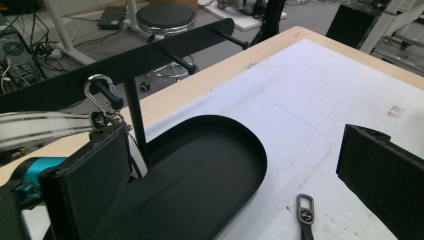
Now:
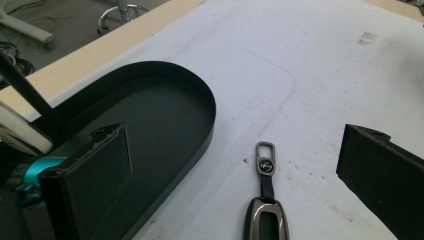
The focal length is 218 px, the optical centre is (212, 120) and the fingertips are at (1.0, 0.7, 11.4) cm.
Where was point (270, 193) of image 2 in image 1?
[310, 239]
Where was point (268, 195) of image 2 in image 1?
out of view
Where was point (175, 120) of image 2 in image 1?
[230, 165]
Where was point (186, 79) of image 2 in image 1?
[240, 132]
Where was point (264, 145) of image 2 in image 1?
[304, 197]
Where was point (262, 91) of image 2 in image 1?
[302, 149]
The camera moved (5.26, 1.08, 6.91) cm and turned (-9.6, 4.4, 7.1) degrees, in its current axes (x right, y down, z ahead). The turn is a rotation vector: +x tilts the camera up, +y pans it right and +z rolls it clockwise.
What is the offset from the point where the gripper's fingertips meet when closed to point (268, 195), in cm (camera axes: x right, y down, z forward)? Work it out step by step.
Same point in image 1: out of view, so can't triangulate
Depth ≈ 21.3 cm
Right of the camera = (x − centre x) × depth / focal length = (268 − 212) × 21.3 / 218 = 5.5 cm
Down from the camera = (y − centre y) × depth / focal length = (195 − 120) × 21.3 / 218 = 7.3 cm
From the fingertips = (right, down, depth) − fingertips = (5.5, 7.3, 21.3) − (1.0, 0.7, 11.4) = (4.5, 6.6, 9.9) cm
Would closing now pinch that exact spot? no
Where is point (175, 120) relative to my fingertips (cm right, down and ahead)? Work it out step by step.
Same point in image 1: (230, 165)
Lens distortion: small
Corrected for the turn = (230, 165) rotated by (9.6, -4.4, -7.1) degrees = (216, 126)
Shift in x = 216 − 175 = 41 px
Pixels from centre = 216 − 212 = 4 px
Depth = (focal length × move right − pixels from centre × move ahead) / shift = (218 × 5.26 − 4 × 6.91) / 41 = (1146.68 − 27.64) / 41 = 1119.04 / 41 = 27.3 cm
Right of the camera = (x − centre x) × depth / focal length = (175 − 212) × 27.3 / 218 = -4.6 cm
Down from the camera = (y − centre y) × depth / focal length = (120 − 120) × 27.3 / 218 = 0.0 cm
From the fingertips = (right, down, depth) − fingertips = (-4.6, 0.0, 27.3) − (1.0, 0.7, 11.4) = (-5.6, -0.7, 15.9) cm
Would closing now pinch that exact spot? no
